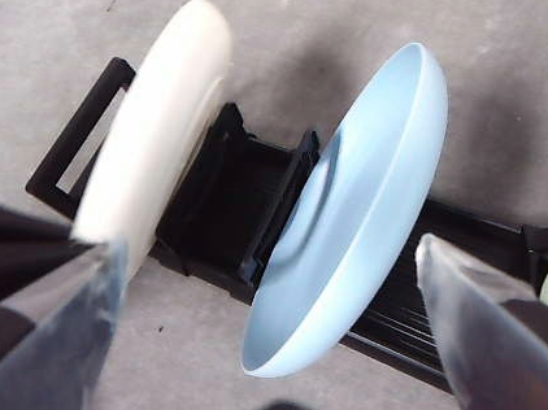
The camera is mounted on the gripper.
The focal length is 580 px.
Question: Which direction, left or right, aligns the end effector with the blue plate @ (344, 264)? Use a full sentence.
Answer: For alignment with the blue plate @ (344, 264), the direction of travel is right.

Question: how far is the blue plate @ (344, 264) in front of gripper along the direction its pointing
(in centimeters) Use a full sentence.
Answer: The approach-axis offset between the TCP and the blue plate @ (344, 264) is 7.8 centimetres.

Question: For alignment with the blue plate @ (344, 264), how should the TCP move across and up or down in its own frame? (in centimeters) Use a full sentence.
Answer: It's 2.7 centimetres to the right and 5.4 centimetres down in the gripper's frame.

